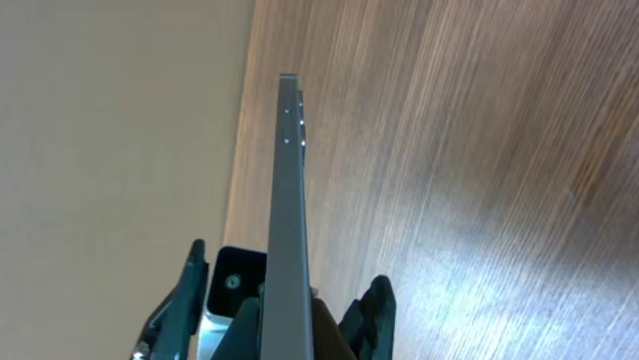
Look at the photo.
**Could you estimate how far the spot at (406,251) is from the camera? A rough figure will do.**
Around 42 cm.

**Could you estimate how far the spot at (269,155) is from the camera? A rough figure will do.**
Around 54 cm.

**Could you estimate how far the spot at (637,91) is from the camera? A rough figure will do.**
Around 27 cm.

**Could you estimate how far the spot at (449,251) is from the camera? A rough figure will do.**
Around 39 cm.

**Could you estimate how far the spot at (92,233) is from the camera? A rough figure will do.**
Around 49 cm.

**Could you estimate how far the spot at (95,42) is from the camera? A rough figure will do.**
Around 40 cm.

